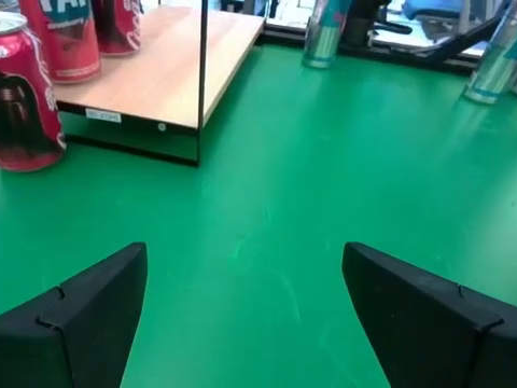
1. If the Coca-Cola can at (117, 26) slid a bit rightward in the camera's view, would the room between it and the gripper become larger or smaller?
smaller
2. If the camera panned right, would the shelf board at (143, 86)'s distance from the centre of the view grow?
yes
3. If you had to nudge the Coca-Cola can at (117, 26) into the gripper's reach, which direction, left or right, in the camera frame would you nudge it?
right
